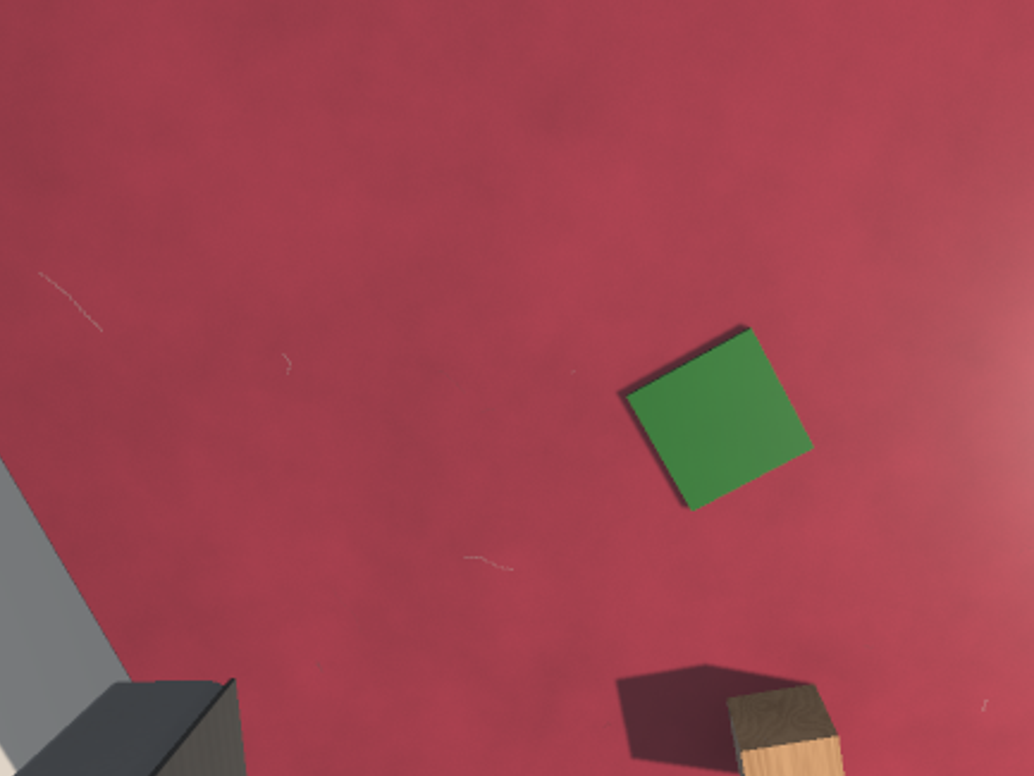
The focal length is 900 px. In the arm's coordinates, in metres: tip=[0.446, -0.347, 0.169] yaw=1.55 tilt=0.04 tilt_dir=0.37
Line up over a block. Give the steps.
Block: at (789, 758)
Going straight down, the gripper lands at: (627, 364)
Gap right in the picture: about 0.054 m
Gap up in the picture: about -0.133 m
Picture right, in the arm's axes = (cos(yaw), sin(yaw)) = (cos(1.55), sin(1.55)) = (0.021, 1.000)
Picture up, in the arm's axes = (-sin(yaw), cos(yaw)) = (-1.000, 0.021)
Move = gap right * picture right + gap up * picture up = 0.054 * (0.021, 1.000) + (-0.133) * (-1.000, 0.021) = (0.134, 0.051) m
Goal = tip + move = (0.446, -0.347) + (0.134, 0.051) = (0.580, -0.296) m
Length of the move = sqrt(0.134^2 + 0.051^2) = 0.143 m
Lined up before moving (within 0.02 m)? 0.143 >= 0.02, so no
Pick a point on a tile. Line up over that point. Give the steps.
Tile: at (719, 419)
Going straight down, the gripper lands at: (627, 364)
Gap right in the picture: about 0.032 m
Gap up in the picture: about -0.019 m
Picture right, in the arm's axes = (cos(yaw), sin(yaw)) = (cos(1.55), sin(1.55)) = (0.021, 1.000)
Picture up, in the arm's axes = (-sin(yaw), cos(yaw)) = (-1.000, 0.021)
Move = gap right * picture right + gap up * picture up = 0.032 * (0.021, 1.000) + (-0.019) * (-1.000, 0.021) = (0.020, 0.032) m
Goal = tip + move = (0.446, -0.347) + (0.020, 0.032) = (0.466, -0.315) m
Length of the move = sqrt(0.020^2 + 0.032^2) = 0.038 m
Lined up before moving (within 0.02 m)? 0.038 >= 0.02, so no
